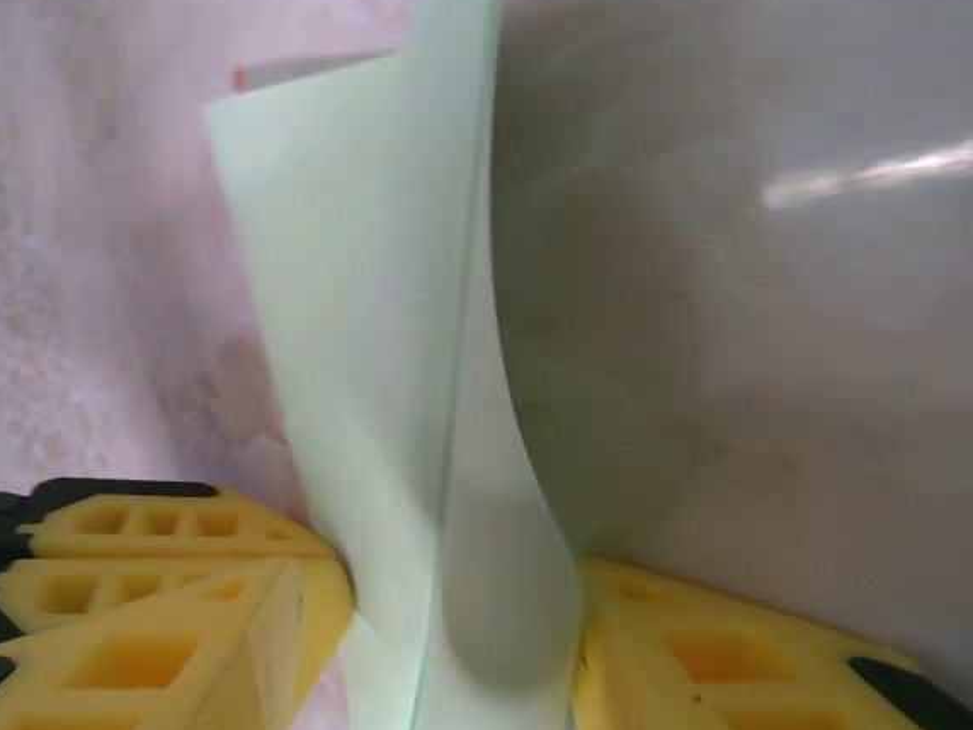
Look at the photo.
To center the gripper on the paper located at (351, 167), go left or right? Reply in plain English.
I'd say left.
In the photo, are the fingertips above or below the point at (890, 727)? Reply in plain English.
The fingertips appear above the point at (890, 727) in the photo.
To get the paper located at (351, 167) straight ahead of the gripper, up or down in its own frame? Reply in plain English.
Go up.
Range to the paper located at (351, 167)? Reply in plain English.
About 10.5 cm from the camera.
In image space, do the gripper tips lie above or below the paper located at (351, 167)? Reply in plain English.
In the image, the gripper tips are below the paper located at (351, 167).
